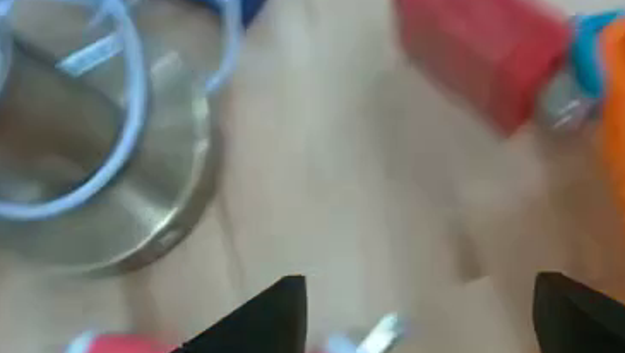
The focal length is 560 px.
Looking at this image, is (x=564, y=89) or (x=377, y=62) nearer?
(x=564, y=89)

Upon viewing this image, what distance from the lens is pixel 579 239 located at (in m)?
0.19

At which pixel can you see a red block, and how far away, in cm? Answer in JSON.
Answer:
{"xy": [478, 24], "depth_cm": 17.4}

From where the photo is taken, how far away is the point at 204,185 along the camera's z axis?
22.2 cm

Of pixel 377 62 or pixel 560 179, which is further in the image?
pixel 377 62

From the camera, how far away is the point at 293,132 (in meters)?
0.23

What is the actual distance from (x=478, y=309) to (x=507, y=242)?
27mm

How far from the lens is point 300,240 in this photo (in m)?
0.22

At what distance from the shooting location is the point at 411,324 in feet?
0.66

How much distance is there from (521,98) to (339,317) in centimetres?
10.2

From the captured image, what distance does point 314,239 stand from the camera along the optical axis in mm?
217

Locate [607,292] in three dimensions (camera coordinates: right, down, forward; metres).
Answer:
(0.106, 0.041, 0.187)

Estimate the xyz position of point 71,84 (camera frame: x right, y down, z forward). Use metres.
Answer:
(-0.078, -0.029, 0.195)

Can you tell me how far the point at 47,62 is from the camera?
7.33 inches

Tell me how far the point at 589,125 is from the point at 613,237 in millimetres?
43

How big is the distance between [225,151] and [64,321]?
0.09 metres

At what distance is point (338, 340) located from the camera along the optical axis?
180 millimetres
